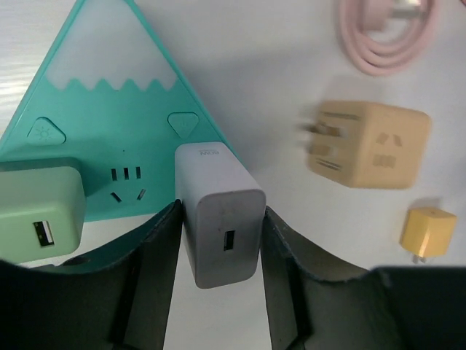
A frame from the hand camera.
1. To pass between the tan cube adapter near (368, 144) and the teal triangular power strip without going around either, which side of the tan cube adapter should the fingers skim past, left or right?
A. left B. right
A
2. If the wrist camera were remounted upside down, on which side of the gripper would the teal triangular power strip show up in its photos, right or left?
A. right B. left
A
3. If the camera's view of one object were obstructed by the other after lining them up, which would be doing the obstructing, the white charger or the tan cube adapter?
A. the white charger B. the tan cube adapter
A
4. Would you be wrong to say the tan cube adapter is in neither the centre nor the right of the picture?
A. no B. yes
B
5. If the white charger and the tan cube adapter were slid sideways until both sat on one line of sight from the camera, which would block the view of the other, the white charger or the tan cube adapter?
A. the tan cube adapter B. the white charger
B
